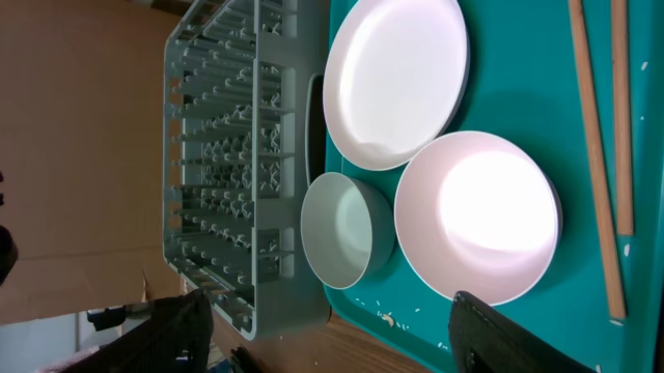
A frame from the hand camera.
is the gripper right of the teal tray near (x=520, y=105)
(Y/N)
N.
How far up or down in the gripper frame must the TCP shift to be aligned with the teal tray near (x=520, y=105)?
0.9 in up.
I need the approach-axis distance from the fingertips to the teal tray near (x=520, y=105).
6.9 in.
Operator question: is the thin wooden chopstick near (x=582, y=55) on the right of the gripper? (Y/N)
Y.
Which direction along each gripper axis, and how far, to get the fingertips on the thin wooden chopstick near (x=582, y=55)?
6.3 in right, 2.3 in up and 6.1 in forward.
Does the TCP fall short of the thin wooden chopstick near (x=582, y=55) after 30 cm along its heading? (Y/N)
N.
